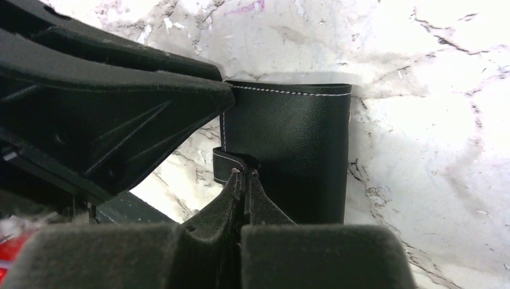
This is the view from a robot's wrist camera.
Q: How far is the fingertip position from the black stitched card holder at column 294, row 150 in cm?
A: 3.3 cm.
